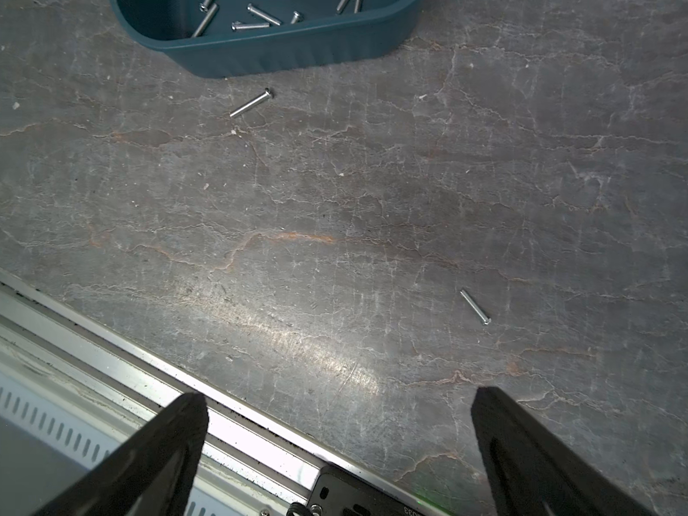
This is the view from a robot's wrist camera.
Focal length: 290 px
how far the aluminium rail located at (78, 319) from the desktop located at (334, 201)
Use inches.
11.1 inches

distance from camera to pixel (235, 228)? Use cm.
27.1 centimetres

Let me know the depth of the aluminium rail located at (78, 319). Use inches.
11.4 inches

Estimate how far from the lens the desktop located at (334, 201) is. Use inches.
10.3 inches

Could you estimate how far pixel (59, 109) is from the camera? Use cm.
28.4 centimetres

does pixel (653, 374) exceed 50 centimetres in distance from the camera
no

